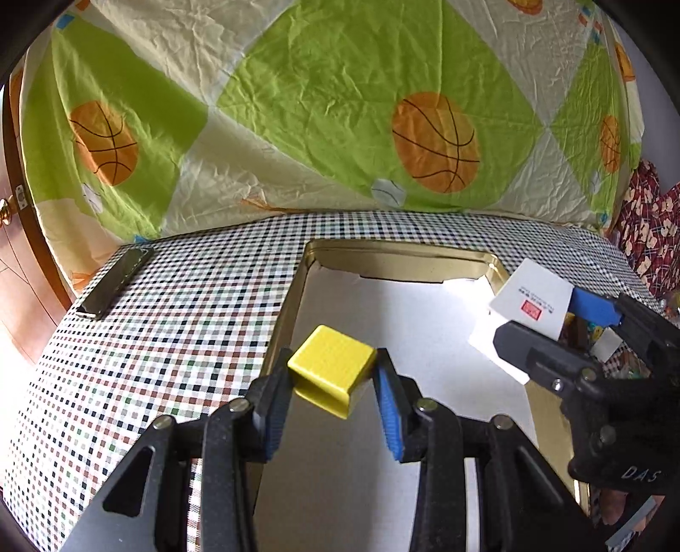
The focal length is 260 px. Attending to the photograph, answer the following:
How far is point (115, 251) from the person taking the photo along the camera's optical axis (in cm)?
36.5

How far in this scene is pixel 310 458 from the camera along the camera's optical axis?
13.5 cm

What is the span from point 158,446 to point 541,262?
46.6 cm

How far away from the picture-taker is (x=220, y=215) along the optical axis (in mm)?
368

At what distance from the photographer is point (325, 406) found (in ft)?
0.348

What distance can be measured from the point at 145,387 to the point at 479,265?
34.2 cm

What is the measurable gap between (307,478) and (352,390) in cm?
8.4

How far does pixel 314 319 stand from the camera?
0.220m

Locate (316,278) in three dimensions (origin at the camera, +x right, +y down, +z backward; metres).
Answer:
(-0.015, -0.012, -0.256)

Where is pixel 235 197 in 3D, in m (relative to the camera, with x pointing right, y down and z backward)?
(-0.146, -0.141, -0.356)

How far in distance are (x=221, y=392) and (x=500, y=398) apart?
0.710ft

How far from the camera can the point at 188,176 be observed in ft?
1.035

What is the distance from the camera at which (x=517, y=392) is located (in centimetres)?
15.7

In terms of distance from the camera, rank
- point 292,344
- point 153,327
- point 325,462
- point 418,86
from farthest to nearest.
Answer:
point 418,86 → point 153,327 → point 292,344 → point 325,462

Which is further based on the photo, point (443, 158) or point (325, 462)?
point (443, 158)

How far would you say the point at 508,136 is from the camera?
296 mm

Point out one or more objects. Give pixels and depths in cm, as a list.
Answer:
- gold metal tin tray (400, 249): 24.9 cm
- small yellow plastic block (332, 373): 9.7 cm

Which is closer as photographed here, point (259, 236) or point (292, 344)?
point (292, 344)
